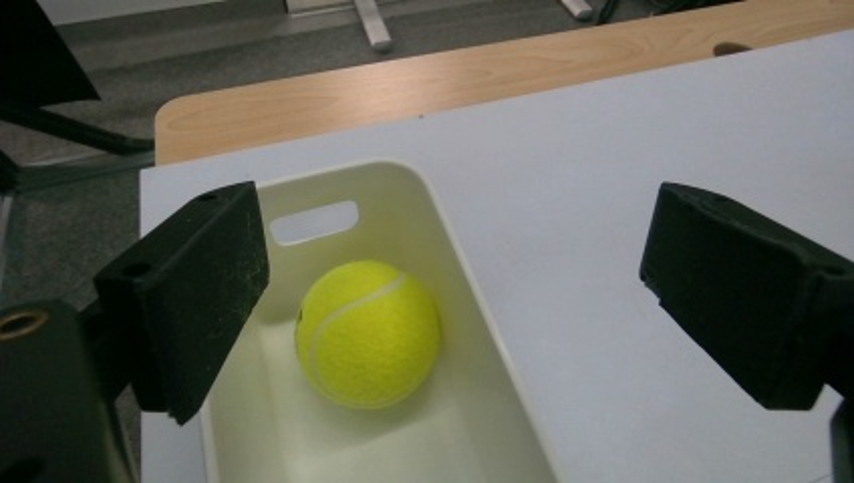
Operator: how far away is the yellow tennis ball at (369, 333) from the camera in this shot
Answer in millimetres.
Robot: About 187 mm
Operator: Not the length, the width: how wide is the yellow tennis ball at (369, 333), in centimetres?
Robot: About 6.7 cm
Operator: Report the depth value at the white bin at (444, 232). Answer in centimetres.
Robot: About 17.1 cm
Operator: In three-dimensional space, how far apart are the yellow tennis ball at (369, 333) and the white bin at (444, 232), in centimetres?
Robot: About 5.5 cm
